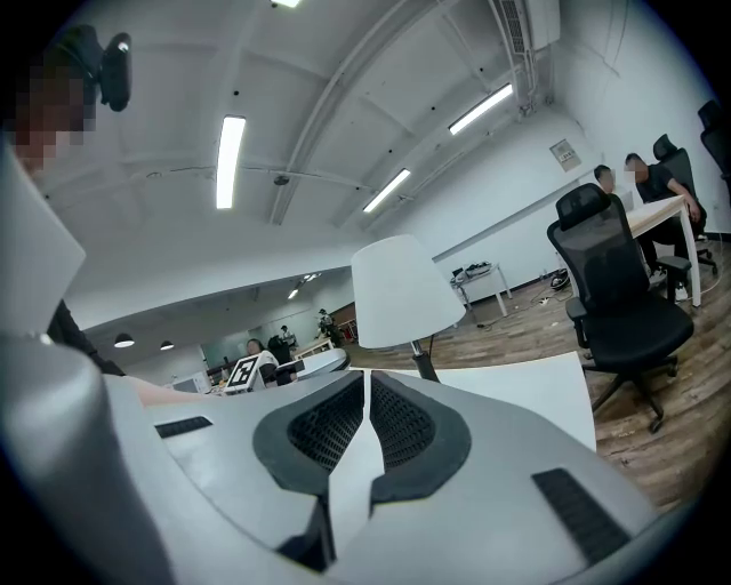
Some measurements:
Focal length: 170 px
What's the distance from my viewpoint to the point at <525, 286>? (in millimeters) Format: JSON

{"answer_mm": 2813}

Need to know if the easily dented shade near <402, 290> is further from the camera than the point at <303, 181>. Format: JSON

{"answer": false}

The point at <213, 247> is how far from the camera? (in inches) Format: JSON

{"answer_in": 98.0}

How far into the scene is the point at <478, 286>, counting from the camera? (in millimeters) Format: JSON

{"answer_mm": 3455}

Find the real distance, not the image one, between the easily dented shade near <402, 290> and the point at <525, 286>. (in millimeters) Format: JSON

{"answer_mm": 4078}

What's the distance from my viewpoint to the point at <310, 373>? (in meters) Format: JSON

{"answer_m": 0.209}

